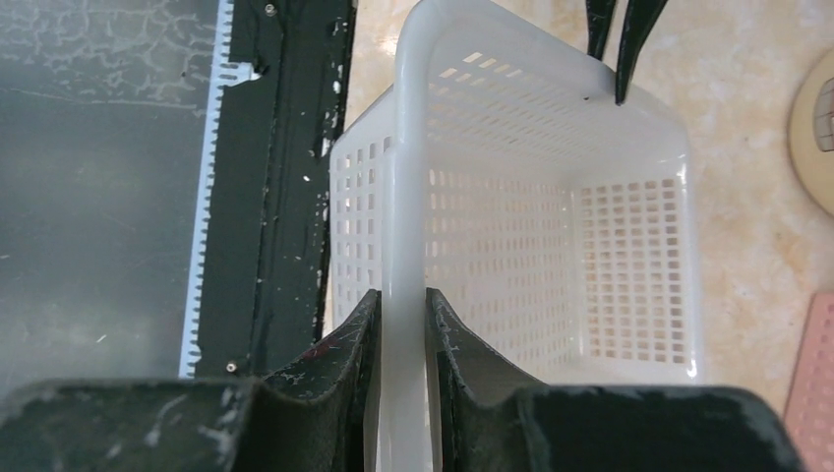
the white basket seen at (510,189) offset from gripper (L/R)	Right by 0.073 m
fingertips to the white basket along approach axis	0.148 m
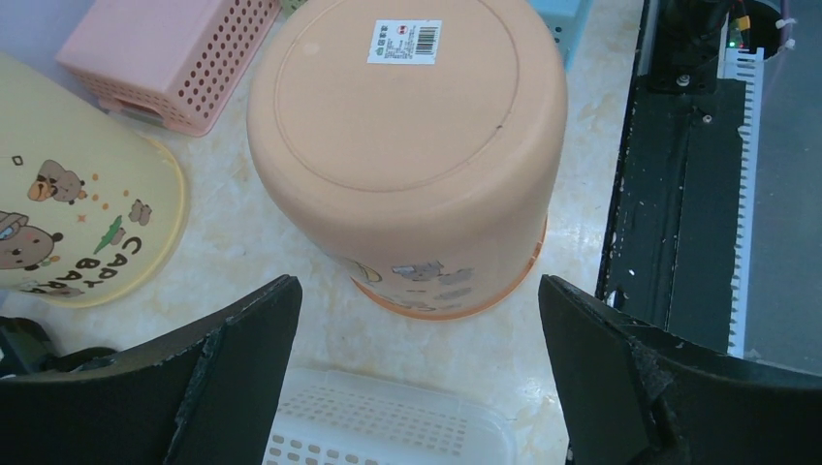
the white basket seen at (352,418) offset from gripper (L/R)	Left by 0.057 m
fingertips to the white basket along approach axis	0.028 m
